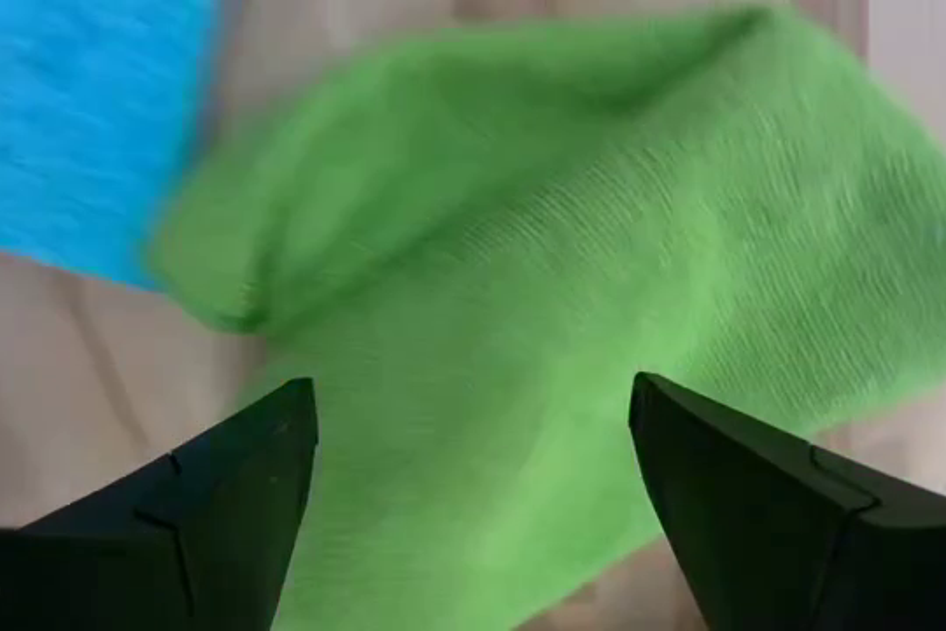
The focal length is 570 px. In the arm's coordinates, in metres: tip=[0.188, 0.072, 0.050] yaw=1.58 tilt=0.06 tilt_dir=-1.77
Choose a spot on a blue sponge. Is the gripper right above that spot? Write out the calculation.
Blue sponge: pixel (67, 77)
Spot straight below the gripper: (482, 337)
Offset right in the picture ≈ -0.101 m
Offset up in the picture ≈ 0.061 m
Picture right, in the arm's axes = (cos(yaw), sin(yaw)) = (cos(1.58), sin(1.58)) = (-0.009, 1.000)
Picture up, in the arm's axes = (-sin(yaw), cos(yaw)) = (-1.000, -0.009)
Move = offset right · picture right + offset up · picture up = -0.101 · (-0.009, 1.000) + 0.061 · (-1.000, -0.009) = (-0.060, -0.102) m
Target = tip + move = (0.188, 0.072) + (-0.060, -0.102) = (0.128, -0.030) m
Length of the move = √((-0.060)² + (-0.102)²) = 0.118 m
Lined up (within 0.02 m)? 0.118 ≥ 0.02, so no
